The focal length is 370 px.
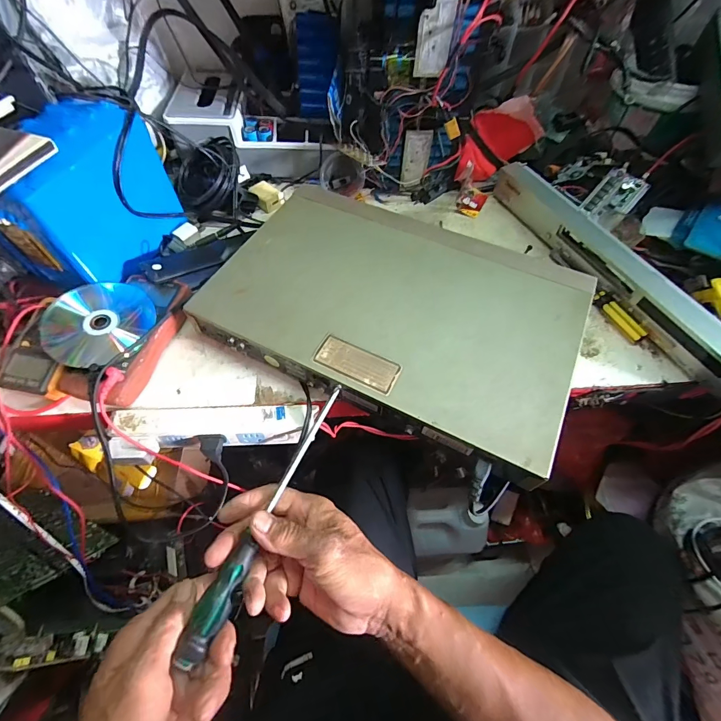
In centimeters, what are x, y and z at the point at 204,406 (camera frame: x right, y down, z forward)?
(-17.7, 5.2, 41.7)

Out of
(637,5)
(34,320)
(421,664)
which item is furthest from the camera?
(637,5)

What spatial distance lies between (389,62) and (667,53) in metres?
0.41

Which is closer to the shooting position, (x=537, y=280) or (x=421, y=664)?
(x=421, y=664)

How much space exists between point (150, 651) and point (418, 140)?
630 mm

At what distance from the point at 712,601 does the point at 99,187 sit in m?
0.92

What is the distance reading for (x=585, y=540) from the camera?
0.69m

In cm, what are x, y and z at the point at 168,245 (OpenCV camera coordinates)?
(-26.6, -16.0, 50.6)

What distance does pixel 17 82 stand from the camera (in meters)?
0.48

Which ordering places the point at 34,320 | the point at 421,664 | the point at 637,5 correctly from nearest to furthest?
the point at 421,664, the point at 34,320, the point at 637,5

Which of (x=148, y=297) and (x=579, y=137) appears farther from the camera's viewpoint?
(x=579, y=137)

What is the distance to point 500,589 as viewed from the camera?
92.1 centimetres

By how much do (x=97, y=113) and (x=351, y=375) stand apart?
41.7 centimetres

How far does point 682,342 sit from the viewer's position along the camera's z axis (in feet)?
1.43

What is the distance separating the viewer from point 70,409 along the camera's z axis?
41.1 cm

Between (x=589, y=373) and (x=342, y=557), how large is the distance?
0.36 m

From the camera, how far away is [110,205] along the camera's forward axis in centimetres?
43.3

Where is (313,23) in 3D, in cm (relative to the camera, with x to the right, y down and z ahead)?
(-6.8, -49.0, 53.2)

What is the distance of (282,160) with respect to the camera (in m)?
0.60

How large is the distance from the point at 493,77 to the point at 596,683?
33.09 inches

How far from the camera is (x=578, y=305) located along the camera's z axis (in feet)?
1.39

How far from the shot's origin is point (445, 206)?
609 mm
